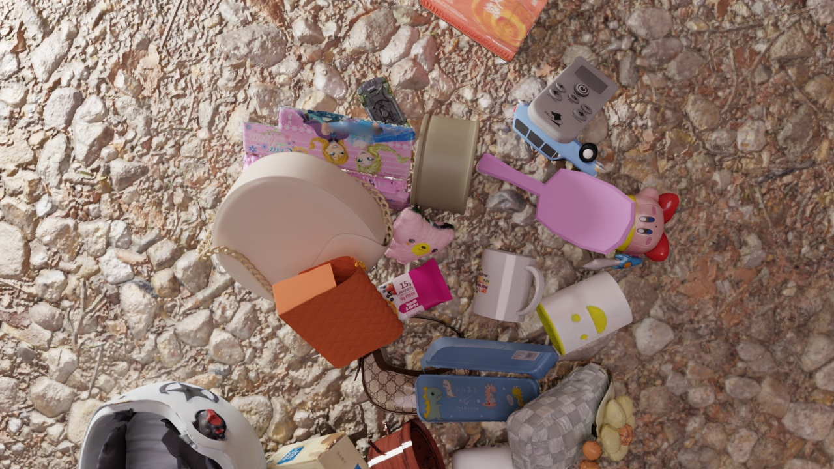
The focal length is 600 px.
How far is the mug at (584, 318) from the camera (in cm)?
82.5
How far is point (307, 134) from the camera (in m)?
0.766
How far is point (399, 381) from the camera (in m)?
0.823
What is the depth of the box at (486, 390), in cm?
80.8
